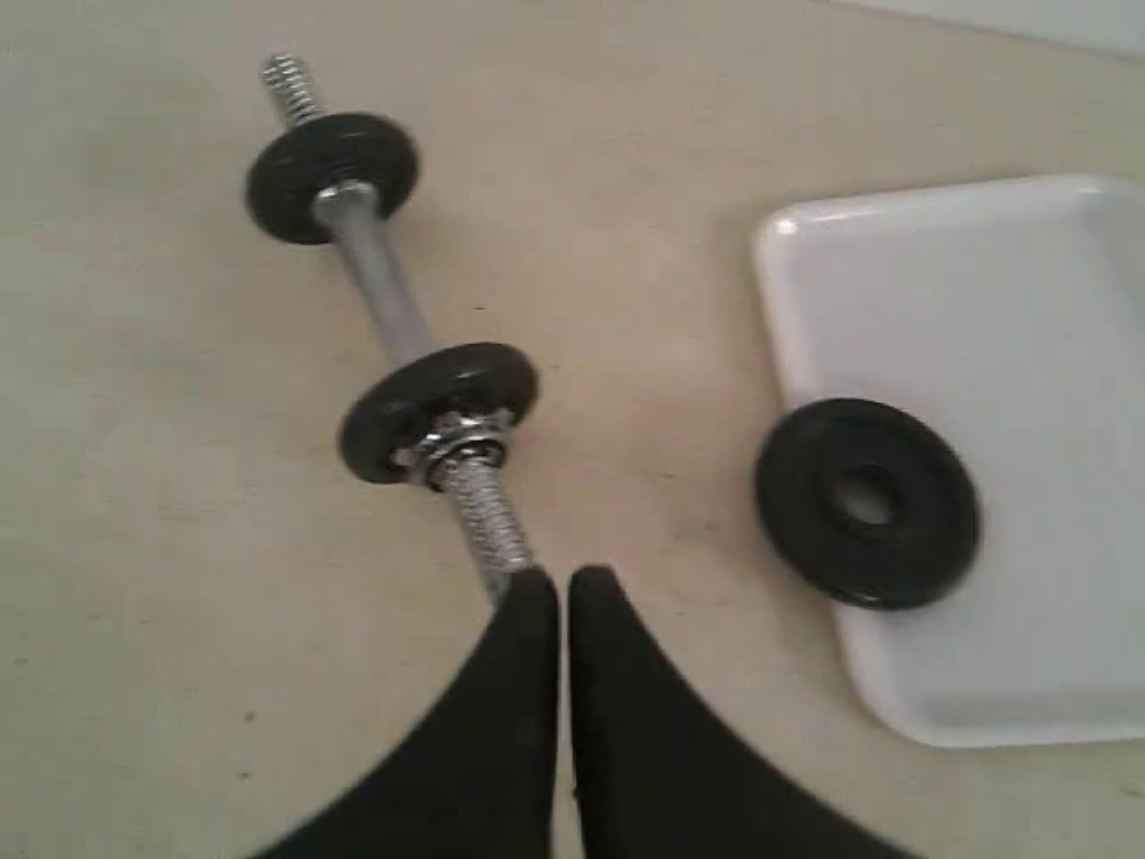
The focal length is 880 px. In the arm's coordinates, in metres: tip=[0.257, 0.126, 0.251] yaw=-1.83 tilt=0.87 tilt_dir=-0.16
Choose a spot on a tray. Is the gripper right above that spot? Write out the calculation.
Tray: at (1002, 305)
Where the gripper would land: (633, 793)
Gap right in the picture ~ 0.190 m
Gap up in the picture ~ 0.221 m
Picture right, in the arm's axes = (cos(yaw), sin(yaw)) = (cos(-1.83), sin(-1.83)) = (-0.256, -0.967)
Picture up, in the arm's axes = (-sin(yaw), cos(yaw)) = (0.967, -0.256)
Move = gap right * picture right + gap up * picture up = 0.190 * (-0.256, -0.967) + 0.221 * (0.967, -0.256) = (0.165, -0.240) m
Goal = tip + move = (0.257, 0.126) + (0.165, -0.240) = (0.422, -0.114) m
Length of the move = sqrt(0.165**2 + (-0.240)**2) = 0.291 m
Lined up (within 0.02 m)? 0.291 >= 0.02, so no
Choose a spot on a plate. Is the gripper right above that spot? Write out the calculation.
Plate: at (868, 503)
Where the gripper would land: (633, 793)
Gap right in the picture ~ 0.104 m
Gap up in the picture ~ 0.110 m
Picture right, in the arm's axes = (cos(yaw), sin(yaw)) = (cos(-1.83), sin(-1.83)) = (-0.256, -0.967)
Picture up, in the arm's axes = (-sin(yaw), cos(yaw)) = (0.967, -0.256)
Move = gap right * picture right + gap up * picture up = 0.104 * (-0.256, -0.967) + 0.110 * (0.967, -0.256) = (0.080, -0.129) m
Goal = tip + move = (0.257, 0.126) + (0.080, -0.129) = (0.337, -0.003) m
Length of the move = sqrt(0.080**2 + (-0.129)**2) = 0.152 m
Lined up (within 0.02 m)? 0.152 >= 0.02, so no
